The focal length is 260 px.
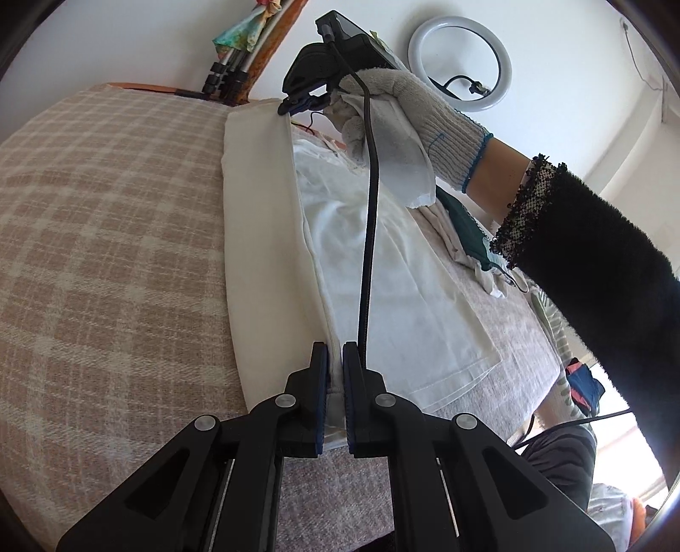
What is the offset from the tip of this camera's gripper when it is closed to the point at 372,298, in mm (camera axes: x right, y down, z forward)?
(30, -21, 79)

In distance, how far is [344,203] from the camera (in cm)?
29.4

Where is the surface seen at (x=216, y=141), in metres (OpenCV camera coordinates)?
(-0.143, -0.169, 0.259)

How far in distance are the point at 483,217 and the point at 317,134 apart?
0.73 m

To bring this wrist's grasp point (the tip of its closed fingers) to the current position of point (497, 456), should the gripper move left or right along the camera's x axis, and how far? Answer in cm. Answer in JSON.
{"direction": "right", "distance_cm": 4.3}

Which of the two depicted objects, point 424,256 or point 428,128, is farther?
point 424,256

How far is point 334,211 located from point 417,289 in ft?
0.39

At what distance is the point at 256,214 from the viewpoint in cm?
17.4

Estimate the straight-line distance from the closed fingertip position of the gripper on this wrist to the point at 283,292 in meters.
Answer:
0.04

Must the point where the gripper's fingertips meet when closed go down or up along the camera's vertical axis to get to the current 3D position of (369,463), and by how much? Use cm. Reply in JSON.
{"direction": "down", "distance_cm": 6.7}

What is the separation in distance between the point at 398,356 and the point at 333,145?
43.9 cm

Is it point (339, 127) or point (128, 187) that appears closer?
point (128, 187)

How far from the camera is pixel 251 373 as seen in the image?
0.11 meters

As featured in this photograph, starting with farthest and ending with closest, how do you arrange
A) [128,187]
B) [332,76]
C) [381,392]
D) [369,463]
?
1. [332,76]
2. [128,187]
3. [369,463]
4. [381,392]

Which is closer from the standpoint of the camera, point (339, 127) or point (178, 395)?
point (178, 395)

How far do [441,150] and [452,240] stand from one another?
280 mm

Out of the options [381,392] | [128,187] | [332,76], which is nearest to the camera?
[381,392]

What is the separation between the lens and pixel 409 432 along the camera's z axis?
6.2 cm

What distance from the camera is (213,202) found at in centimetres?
18.9

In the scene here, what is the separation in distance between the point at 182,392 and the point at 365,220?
0.25 m

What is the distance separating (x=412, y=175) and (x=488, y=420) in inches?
9.27

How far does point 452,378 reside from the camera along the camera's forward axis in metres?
0.20

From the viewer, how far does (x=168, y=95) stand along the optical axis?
292 millimetres

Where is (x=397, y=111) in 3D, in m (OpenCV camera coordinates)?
(0.047, -0.130, 0.164)

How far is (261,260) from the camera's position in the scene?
0.500 ft

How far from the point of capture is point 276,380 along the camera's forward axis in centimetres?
11.4

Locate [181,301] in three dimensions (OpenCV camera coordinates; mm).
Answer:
(-84, 11, 125)
